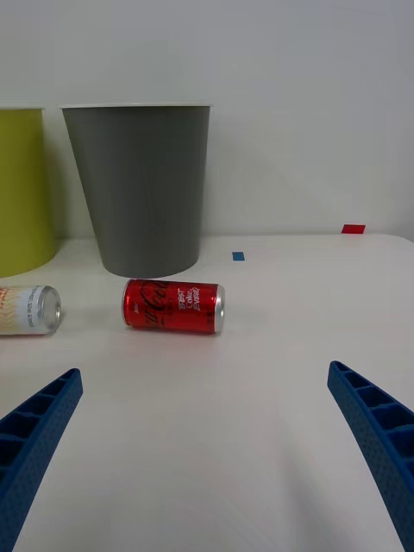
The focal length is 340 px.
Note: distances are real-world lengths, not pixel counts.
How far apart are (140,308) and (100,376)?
78 millimetres

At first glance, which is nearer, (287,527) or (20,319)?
(287,527)

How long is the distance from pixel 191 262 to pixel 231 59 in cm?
31.9

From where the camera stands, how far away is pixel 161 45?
1.651 feet

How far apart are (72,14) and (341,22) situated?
393 mm

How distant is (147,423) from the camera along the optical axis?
0.871 feet

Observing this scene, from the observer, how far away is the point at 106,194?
1.437ft

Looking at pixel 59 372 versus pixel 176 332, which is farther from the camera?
pixel 176 332

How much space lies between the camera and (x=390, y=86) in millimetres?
543

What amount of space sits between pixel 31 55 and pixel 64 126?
10.2 cm

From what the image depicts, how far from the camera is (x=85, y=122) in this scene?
390 millimetres

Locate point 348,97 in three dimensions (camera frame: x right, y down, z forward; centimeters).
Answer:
(23.4, -29.3, 54.9)

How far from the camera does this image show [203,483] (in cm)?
22.2

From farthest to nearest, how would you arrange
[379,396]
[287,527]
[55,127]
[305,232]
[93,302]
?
1. [305,232]
2. [55,127]
3. [93,302]
4. [287,527]
5. [379,396]

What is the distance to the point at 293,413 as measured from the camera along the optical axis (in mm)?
274

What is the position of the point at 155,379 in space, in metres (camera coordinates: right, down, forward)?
(-0.046, 0.095, 0.310)

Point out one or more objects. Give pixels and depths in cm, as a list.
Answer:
- orange-and-silver can (29,310): 34.0 cm
- gray bin (145,185): 42.7 cm
- red can (172,306): 34.9 cm

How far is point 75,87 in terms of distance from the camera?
0.526 m
